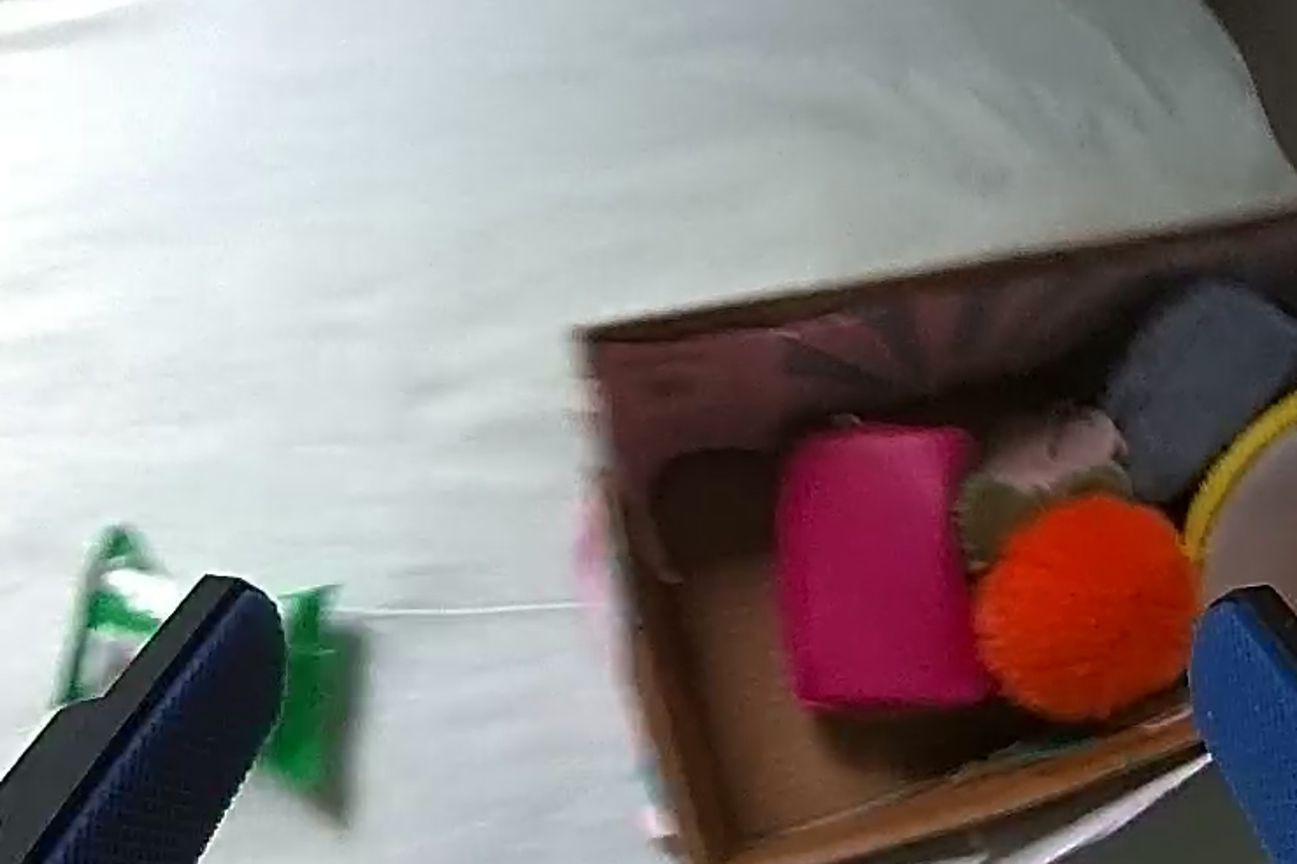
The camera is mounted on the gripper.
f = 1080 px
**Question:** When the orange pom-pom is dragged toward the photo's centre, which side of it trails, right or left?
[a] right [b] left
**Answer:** a

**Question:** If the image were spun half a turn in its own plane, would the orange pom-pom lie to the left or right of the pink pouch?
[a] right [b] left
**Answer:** b

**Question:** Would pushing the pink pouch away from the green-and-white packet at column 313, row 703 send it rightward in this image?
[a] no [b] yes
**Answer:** b

